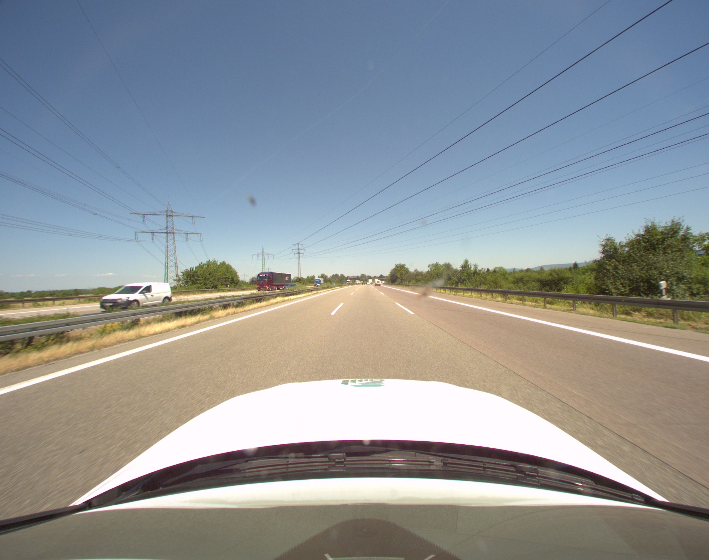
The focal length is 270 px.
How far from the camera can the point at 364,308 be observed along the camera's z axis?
49.7 ft

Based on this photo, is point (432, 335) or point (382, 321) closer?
point (432, 335)

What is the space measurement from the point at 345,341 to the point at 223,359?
2.74 meters

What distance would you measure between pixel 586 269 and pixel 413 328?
1392cm

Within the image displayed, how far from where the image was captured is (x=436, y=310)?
13.4 meters

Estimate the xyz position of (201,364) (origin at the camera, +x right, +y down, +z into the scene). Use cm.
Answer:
(-296, 160, 499)

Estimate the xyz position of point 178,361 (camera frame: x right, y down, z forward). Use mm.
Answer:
(-3580, 1631, 5253)

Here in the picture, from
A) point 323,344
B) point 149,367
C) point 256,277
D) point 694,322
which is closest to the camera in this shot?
point 149,367

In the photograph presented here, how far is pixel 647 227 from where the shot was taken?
44.0 feet

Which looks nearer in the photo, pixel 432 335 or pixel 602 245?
pixel 432 335

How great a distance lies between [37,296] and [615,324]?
39.2m

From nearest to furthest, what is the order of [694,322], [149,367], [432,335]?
[149,367], [432,335], [694,322]

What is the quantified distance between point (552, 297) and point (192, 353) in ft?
51.1

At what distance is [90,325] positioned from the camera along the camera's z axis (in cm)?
738

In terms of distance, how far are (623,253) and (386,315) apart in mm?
14326

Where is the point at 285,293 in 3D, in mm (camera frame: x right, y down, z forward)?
(-7299, 1496, 26214)

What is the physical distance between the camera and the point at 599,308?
524 inches

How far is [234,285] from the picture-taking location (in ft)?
198

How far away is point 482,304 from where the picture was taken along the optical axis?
1612cm

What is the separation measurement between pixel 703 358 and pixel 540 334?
271 cm

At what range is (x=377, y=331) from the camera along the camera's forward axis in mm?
7972

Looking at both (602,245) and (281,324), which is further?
(602,245)

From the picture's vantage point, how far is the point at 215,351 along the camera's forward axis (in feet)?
19.4
